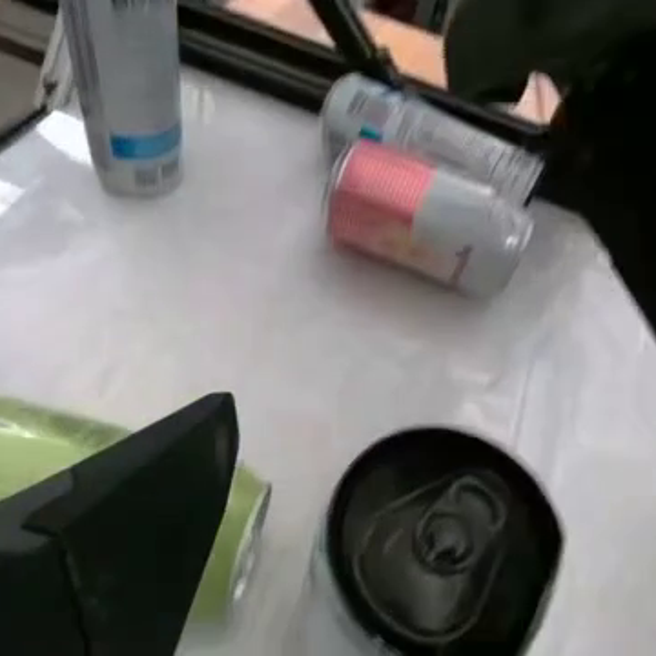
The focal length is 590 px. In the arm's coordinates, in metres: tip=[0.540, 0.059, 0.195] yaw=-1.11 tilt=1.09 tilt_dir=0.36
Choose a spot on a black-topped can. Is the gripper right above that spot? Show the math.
Black-topped can: pixel (440, 540)
Going straight down, the gripper lands at: (407, 502)
Offset right in the picture ≈ 0.007 m
Offset up in the picture ≈ -0.008 m
Picture right, in the arm's axes = (cos(yaw), sin(yaw)) = (cos(-1.11), sin(-1.11)) = (0.445, -0.896)
Picture up, in the arm's axes = (-sin(yaw), cos(yaw)) = (0.896, 0.445)
Move = offset right · picture right + offset up · picture up = 0.007 · (0.445, -0.896) + (-0.008) · (0.896, 0.445) = (-0.004, -0.010) m
New position = tip + move = (0.540, 0.059) + (-0.004, -0.010) = (0.536, 0.049) m
Distance to move = √((-0.004)² + (-0.010)²) = 0.011 m
Lined up (within 0.02 m)? 0.011 < 0.02, so yes
